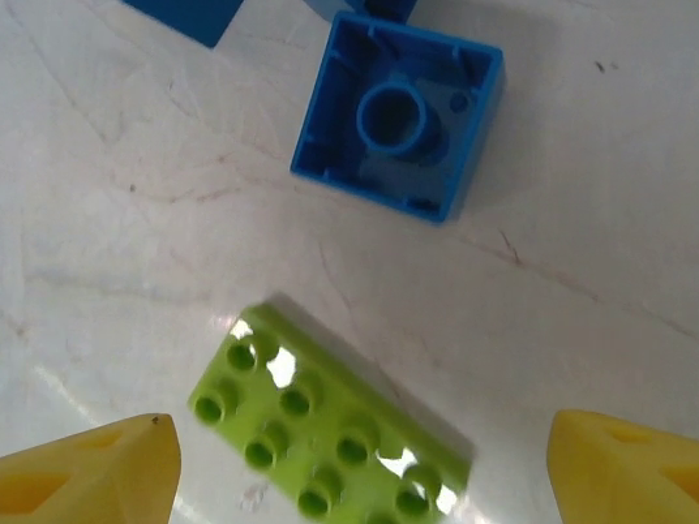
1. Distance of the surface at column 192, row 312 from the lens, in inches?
The surface at column 192, row 312 sits about 5.4 in away.
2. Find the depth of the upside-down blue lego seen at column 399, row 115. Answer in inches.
The camera is 4.1 in from the upside-down blue lego seen at column 399, row 115.
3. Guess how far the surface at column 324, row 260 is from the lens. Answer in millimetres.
It's roughly 123 mm from the lens.
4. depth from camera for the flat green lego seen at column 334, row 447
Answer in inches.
Approximately 4.4 in.
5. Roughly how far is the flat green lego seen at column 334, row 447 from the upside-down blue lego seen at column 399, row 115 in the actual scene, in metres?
0.073 m or so.
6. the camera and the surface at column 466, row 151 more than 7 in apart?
nope
